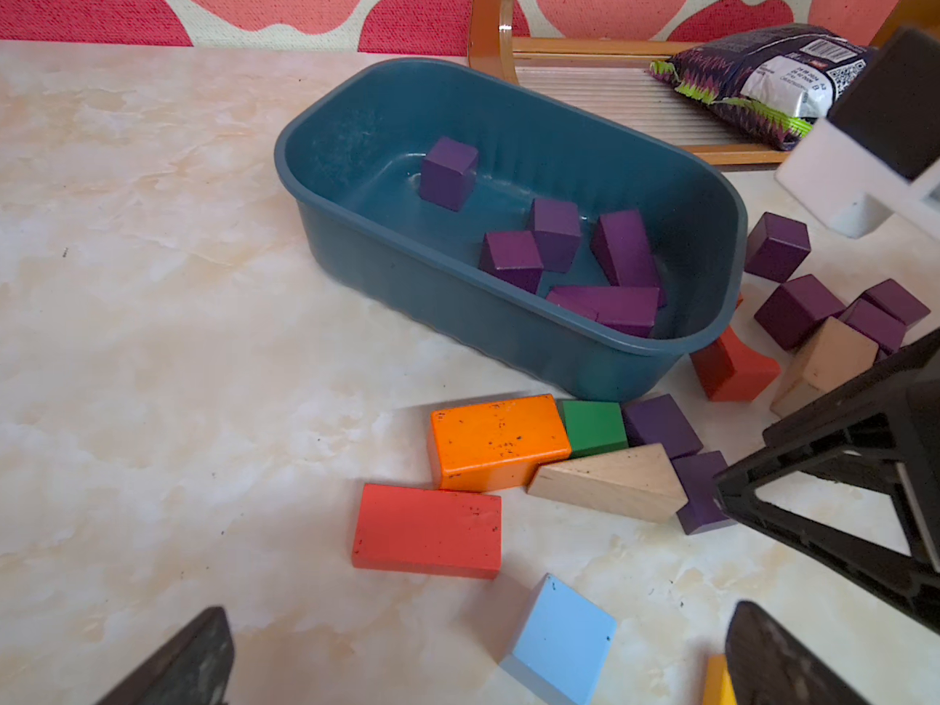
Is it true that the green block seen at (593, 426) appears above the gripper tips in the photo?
Yes.
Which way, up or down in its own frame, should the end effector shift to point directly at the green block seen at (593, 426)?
To aim directly at the green block seen at (593, 426), the end effector must shift, in its own frame, down.
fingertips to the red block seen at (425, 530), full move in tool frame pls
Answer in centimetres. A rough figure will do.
Measured from the fingertips in gripper coordinates, the red block seen at (425, 530) lies 2 cm left, 6 cm down and 8 cm forward.
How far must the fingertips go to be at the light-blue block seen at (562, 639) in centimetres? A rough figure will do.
Roughly 9 cm.
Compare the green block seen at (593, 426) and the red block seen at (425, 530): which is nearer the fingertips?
That would be the red block.
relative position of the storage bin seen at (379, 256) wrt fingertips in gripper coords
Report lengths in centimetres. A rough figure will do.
About 5 cm left, 2 cm up and 17 cm forward.
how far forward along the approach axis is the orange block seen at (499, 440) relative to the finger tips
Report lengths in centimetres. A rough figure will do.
Around 11 cm forward.
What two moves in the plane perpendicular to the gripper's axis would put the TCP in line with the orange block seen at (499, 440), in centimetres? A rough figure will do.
The alignment correction needed for the orange block seen at (499, 440) in the end effector's frame is 1 cm right and 4 cm down.
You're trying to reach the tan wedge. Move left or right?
It's right for the tan wedge.
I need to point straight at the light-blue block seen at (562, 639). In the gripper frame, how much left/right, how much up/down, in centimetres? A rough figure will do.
The in-plane displacement from the gripper axis to the light-blue block seen at (562, 639) amounts to 3 cm right and 7 cm down.
